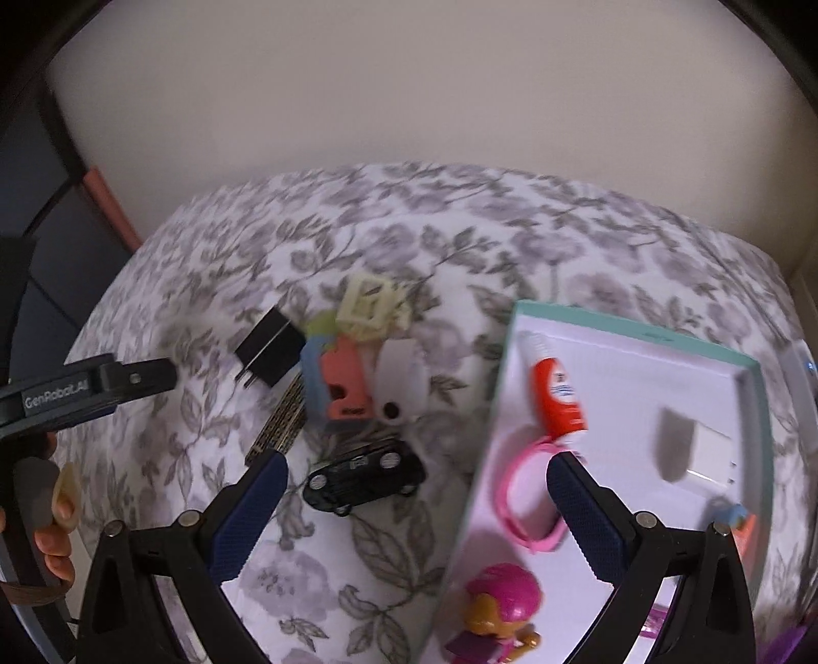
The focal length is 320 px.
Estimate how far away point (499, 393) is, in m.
0.17
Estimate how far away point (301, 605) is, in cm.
14.7
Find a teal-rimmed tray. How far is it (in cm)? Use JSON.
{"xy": [614, 327], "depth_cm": 18.8}
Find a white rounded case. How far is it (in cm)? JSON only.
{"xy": [402, 383], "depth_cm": 17.1}
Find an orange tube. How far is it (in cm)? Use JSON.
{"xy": [558, 394], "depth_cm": 17.2}
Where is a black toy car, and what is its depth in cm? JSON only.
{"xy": [366, 478], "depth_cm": 16.3}
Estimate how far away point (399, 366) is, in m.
0.17
